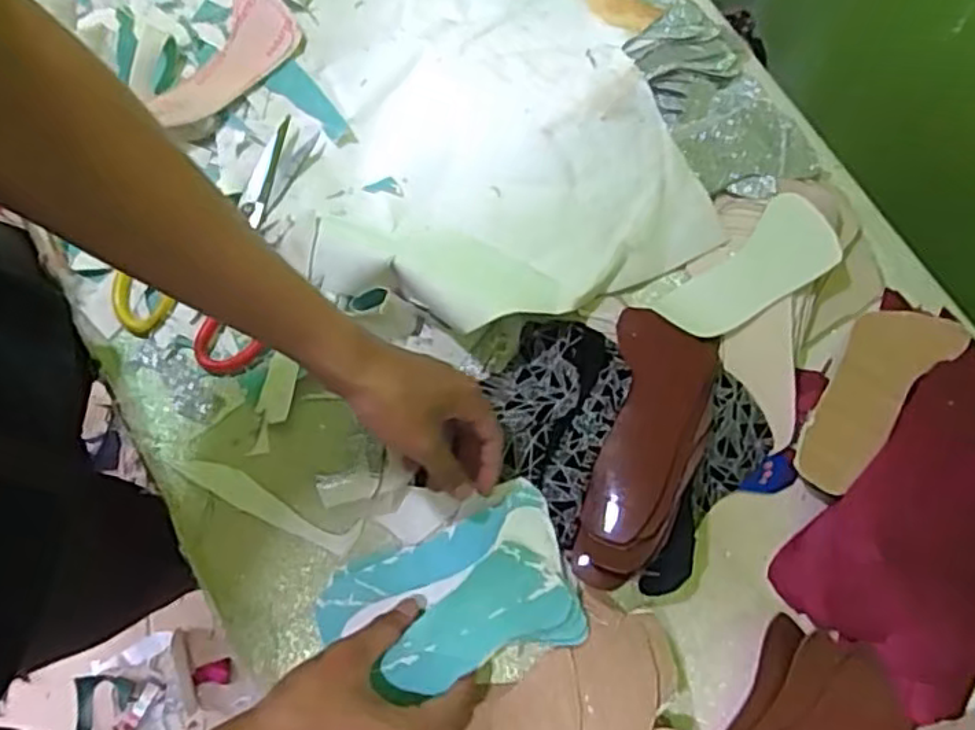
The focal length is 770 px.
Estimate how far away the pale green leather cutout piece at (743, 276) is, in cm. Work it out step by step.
Endpoints: (687, 332), (824, 215)
Actual size: about 13.8 cm
Size in the image = sqrt((824 - 687)^2 + (332 - 215)^2) = 180 px
Depth = focal length * actual size / size in the image = 770 * 13.8 / 180 = 59.0 cm
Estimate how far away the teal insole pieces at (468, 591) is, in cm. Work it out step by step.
Endpoints: (322, 643), (561, 557)
Actual size: about 17.0 cm
Size in the image = sqrt((561 - 322)^2 + (643 - 557)^2) = 254 px
Depth = focal length * actual size / size in the image = 770 * 17.0 / 254 = 51.5 cm
